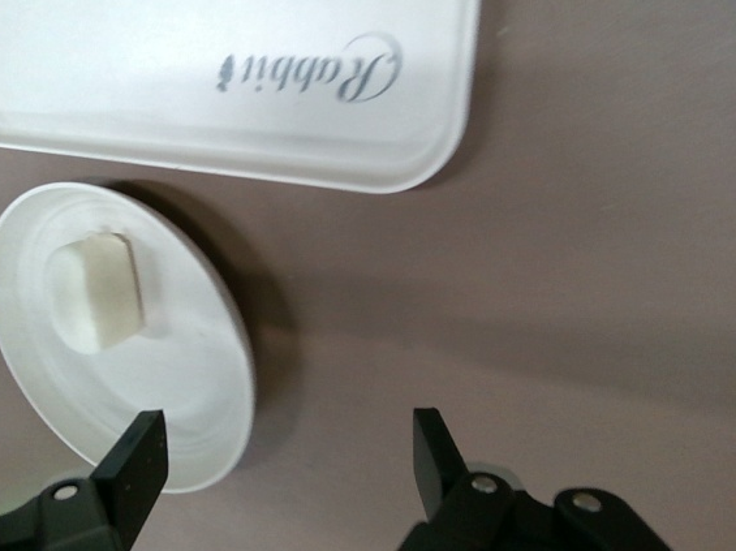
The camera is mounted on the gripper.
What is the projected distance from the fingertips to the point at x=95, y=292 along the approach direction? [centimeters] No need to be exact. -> 12 cm or so.
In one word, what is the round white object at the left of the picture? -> Plate
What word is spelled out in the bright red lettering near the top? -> The lettering is grey, and says "Rabbit".
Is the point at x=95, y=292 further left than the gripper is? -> Yes
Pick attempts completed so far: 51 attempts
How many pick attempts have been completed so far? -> 51 attempts
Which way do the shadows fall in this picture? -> Mostly to the right
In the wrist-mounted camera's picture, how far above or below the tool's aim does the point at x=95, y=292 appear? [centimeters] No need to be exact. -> Around 2 cm up, I think.
